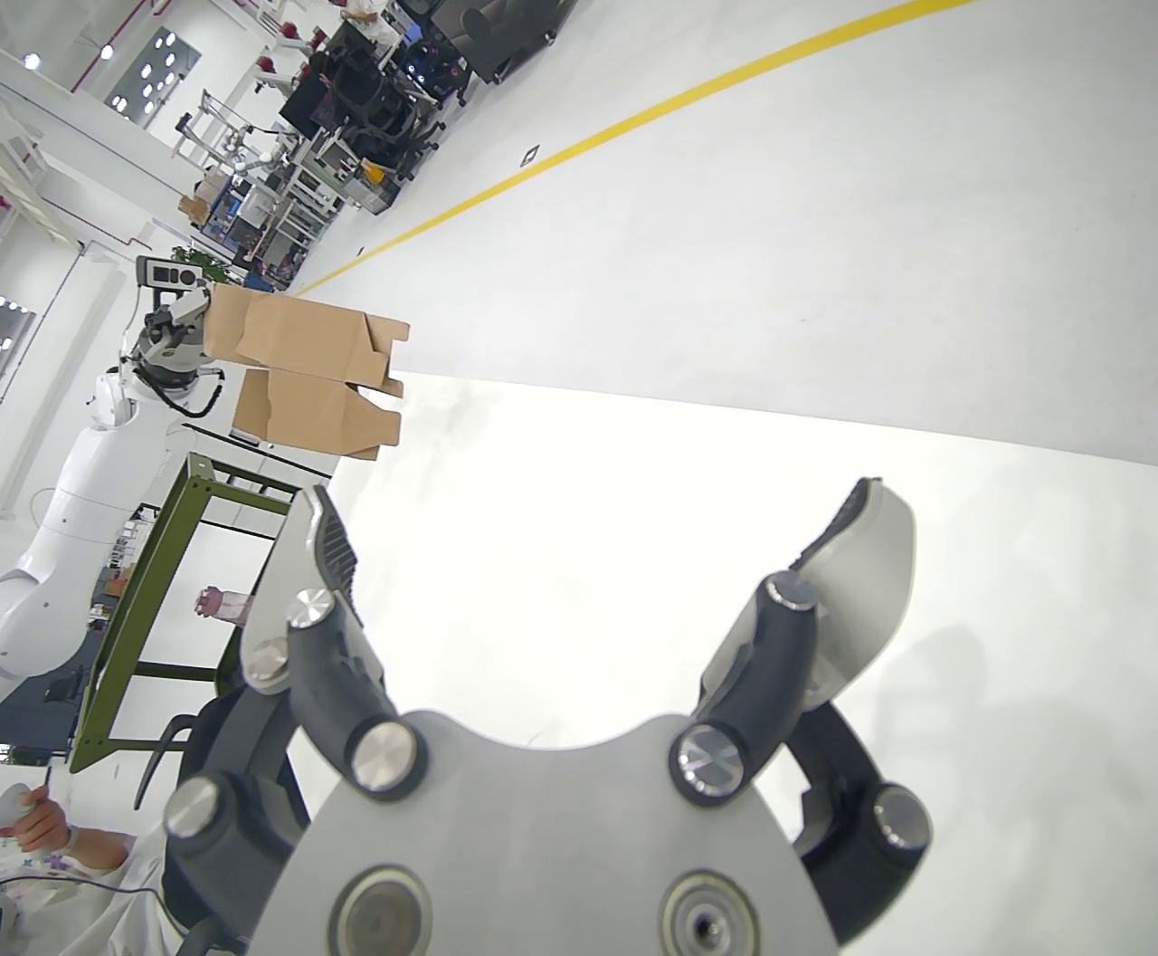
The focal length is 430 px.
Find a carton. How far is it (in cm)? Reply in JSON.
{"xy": [308, 357], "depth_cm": 44.5}
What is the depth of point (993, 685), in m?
0.182
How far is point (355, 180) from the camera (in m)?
3.581
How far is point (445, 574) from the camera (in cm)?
48.5
